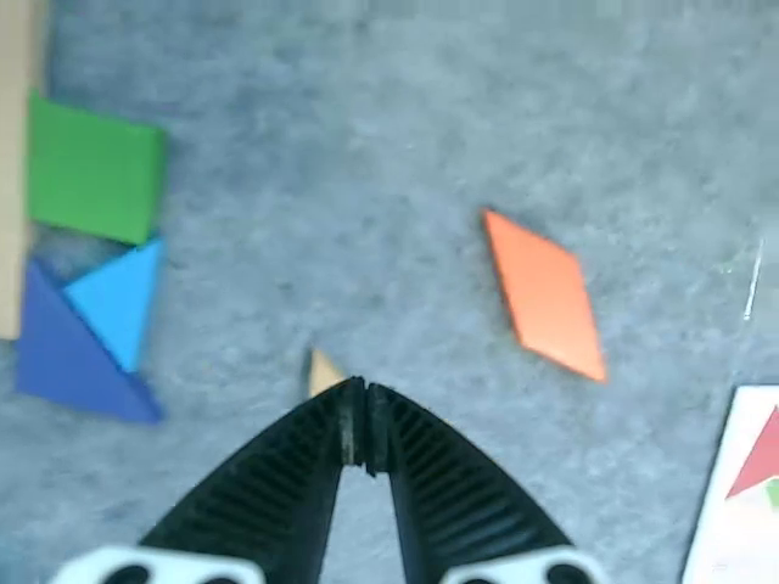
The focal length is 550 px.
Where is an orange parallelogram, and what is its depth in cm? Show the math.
Position in the image: (544, 293)
Edges: (505, 306), (585, 284)
Size in the image = sqrt((585 - 505)**2 + (306 - 284)**2) = 83 px
Real size ~ 2.7 cm
Depth = focal length * real size / size in the image = 550 * 2.7 / 83 = 17.9 cm
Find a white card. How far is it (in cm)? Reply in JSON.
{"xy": [737, 499], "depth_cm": 21.8}
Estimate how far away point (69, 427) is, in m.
0.194
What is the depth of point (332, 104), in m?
0.168
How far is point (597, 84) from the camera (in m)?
0.171
